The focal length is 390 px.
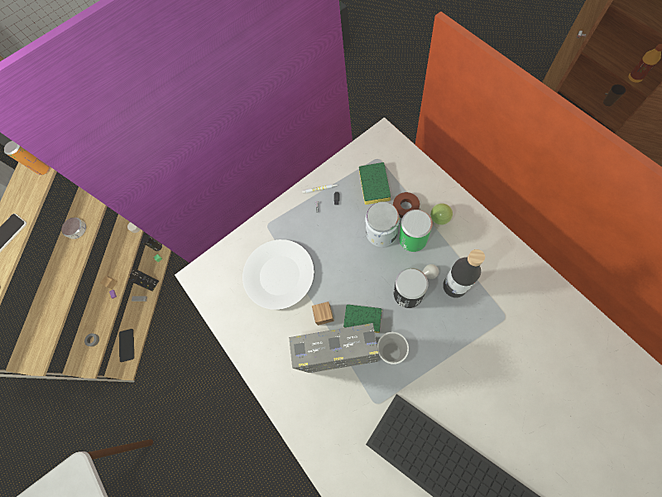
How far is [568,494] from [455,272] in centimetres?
51.3

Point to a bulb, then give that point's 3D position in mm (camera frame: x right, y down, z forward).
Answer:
(430, 271), at (248, 57, 963)

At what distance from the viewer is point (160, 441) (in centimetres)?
179.7

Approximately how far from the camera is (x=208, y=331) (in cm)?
195.3

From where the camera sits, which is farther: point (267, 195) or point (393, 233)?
point (267, 195)

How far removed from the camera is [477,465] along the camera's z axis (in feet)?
2.714

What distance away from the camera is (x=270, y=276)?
1039 millimetres

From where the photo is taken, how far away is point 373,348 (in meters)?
0.750

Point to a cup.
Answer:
(392,348)

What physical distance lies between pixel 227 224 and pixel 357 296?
2.154 feet

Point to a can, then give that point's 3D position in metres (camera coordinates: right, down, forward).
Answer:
(414, 230), at (0.201, -0.043, 0.926)

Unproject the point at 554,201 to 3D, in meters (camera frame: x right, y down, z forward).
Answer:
(0.622, -0.130, 1.080)

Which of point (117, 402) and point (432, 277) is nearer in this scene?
point (432, 277)

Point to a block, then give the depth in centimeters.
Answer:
(323,313), 94.9 centimeters

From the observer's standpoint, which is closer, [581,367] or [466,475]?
[466,475]

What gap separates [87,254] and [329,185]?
1078mm

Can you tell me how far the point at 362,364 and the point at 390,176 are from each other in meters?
0.525

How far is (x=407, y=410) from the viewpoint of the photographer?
34.62 inches

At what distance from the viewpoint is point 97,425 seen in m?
1.854

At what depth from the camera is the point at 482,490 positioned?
81.1 cm

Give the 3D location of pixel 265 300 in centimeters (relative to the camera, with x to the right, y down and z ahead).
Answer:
(-17.1, 13.5, 100.8)
